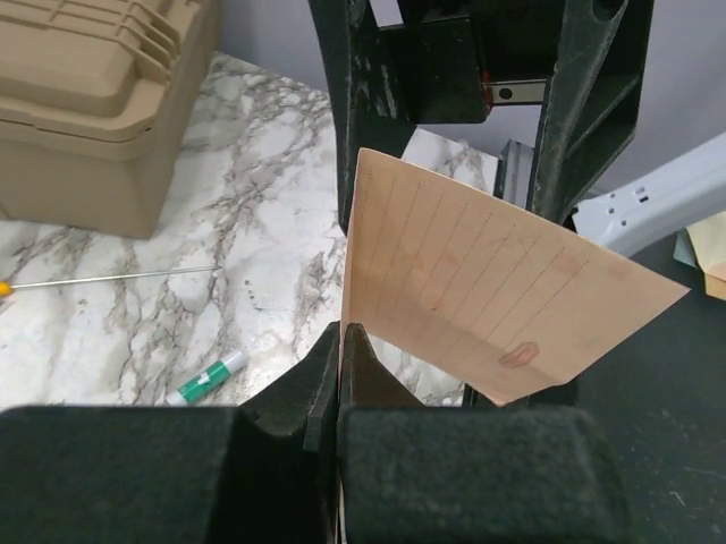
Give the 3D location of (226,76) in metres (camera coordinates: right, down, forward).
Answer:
(-0.216, -0.309, 0.678)

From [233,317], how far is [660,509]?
517mm

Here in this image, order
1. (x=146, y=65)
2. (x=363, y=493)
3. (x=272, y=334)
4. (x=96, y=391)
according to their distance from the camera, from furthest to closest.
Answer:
1. (x=272, y=334)
2. (x=96, y=391)
3. (x=146, y=65)
4. (x=363, y=493)

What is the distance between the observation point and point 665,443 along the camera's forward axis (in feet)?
1.735

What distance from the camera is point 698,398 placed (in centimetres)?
57.3

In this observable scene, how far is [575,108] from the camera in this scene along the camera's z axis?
0.135 meters

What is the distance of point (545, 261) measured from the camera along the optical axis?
0.141 m

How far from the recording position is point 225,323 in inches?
18.92

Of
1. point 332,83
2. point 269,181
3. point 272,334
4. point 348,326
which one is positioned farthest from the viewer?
point 269,181

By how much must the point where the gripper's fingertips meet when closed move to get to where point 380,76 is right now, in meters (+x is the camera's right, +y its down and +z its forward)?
(0.013, -0.105, 0.040)

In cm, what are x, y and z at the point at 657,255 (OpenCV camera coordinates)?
(45.5, -3.4, 68.9)

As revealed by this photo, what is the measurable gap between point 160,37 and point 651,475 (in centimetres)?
67.8

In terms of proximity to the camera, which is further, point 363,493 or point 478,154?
point 478,154

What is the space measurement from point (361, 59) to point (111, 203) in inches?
14.39

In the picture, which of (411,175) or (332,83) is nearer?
(411,175)

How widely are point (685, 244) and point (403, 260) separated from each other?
2.432ft

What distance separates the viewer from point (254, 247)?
537 mm

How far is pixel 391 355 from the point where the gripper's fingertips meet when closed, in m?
0.368

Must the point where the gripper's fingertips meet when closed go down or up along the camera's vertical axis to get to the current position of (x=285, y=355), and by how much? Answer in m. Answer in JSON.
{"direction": "down", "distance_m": 0.065}

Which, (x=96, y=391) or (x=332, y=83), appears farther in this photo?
(x=96, y=391)

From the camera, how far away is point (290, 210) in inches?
22.74

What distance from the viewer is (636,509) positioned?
481 millimetres

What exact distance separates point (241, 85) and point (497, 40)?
22.97 inches

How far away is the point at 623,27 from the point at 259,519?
177mm

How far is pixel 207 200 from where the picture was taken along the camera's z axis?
55.6 centimetres

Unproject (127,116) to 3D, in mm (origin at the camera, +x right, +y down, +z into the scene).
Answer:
(-191, -129, 351)

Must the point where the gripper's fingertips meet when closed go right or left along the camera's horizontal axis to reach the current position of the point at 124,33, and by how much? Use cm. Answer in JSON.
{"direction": "left", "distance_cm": 19.0}
